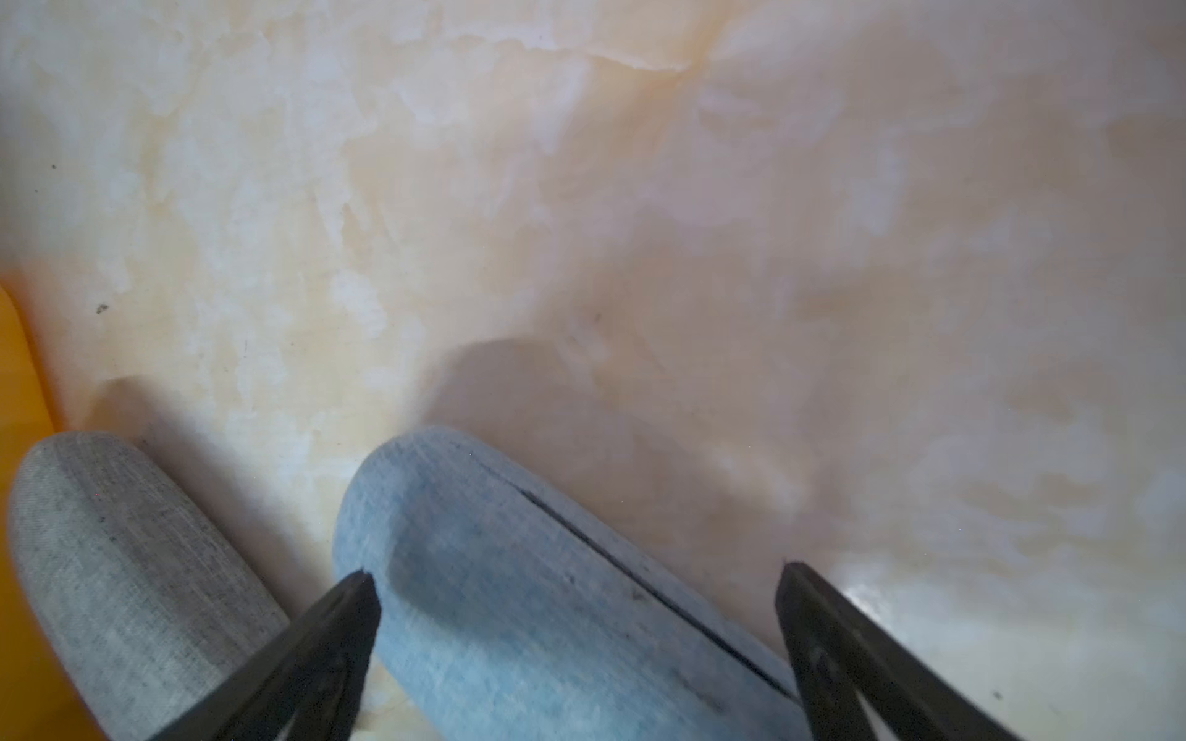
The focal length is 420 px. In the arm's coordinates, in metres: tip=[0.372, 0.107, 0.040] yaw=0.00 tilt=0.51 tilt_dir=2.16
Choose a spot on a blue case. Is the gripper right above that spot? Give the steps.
Blue case: pixel (514, 578)
Going straight down, the gripper lands at: (586, 594)
Gap right in the picture ≈ -0.017 m
Gap up in the picture ≈ 0.002 m
Picture right, in the arm's axes = (cos(yaw), sin(yaw)) = (cos(0.00), sin(0.00)) = (1.000, 0.000)
Picture up, in the arm's axes = (-sin(yaw), cos(yaw)) = (0.000, 1.000)
Move = gap right × picture right + gap up × picture up = -0.017 × (1.000, 0.000) + 0.002 × (0.000, 1.000) = (-0.017, 0.002) m
New position = tip + move = (0.372, 0.107) + (-0.017, 0.002) = (0.355, 0.109) m
Distance to move = √((-0.017)² + 0.002²) = 0.017 m
Lined up (within 0.02 m)? 0.017 < 0.02, so yes
